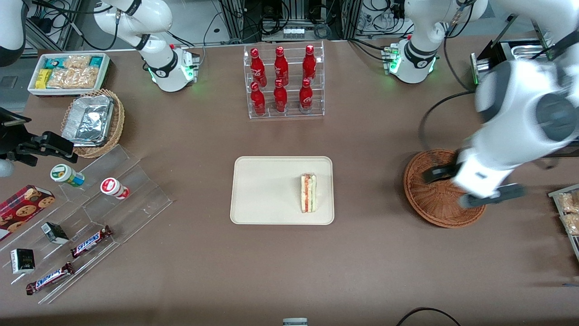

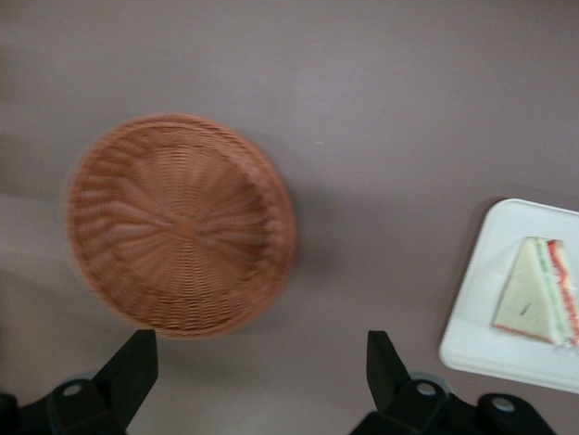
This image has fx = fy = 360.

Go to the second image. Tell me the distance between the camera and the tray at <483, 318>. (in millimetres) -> Roughly 516 millimetres.
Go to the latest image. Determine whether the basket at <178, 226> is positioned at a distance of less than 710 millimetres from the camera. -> Yep.
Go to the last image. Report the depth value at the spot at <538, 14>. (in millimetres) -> 432 millimetres.
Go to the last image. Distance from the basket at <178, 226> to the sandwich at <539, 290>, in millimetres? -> It comes to 514 millimetres.
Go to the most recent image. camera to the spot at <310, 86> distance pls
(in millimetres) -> 457 millimetres, roughly.
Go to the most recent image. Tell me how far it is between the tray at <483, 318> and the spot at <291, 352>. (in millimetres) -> Approximately 285 millimetres.
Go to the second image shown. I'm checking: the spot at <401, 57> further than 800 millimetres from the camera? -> Nope.
